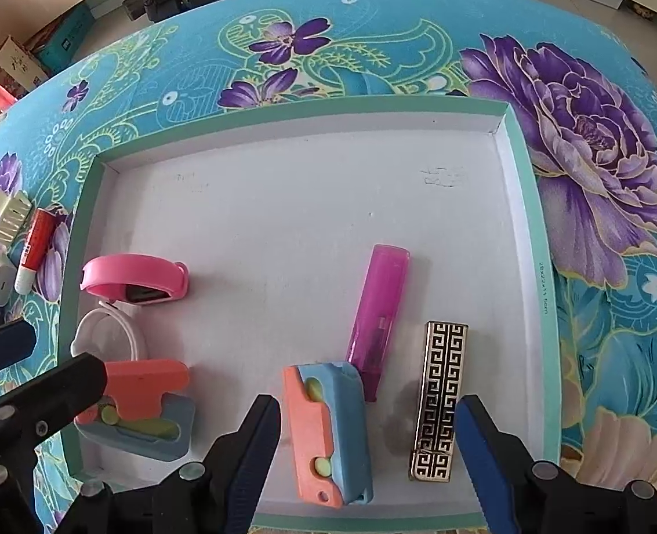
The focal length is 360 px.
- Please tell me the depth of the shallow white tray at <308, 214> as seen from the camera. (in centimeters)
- ~20.5 centimeters
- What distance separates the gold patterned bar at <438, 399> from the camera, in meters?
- ~0.153 meters
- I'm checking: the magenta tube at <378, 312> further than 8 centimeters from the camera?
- Yes
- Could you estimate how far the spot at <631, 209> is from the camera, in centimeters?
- ~17.5 centimeters
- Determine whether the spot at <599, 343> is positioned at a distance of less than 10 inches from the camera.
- Yes
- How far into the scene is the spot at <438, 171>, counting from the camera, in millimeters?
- ~202 millimeters
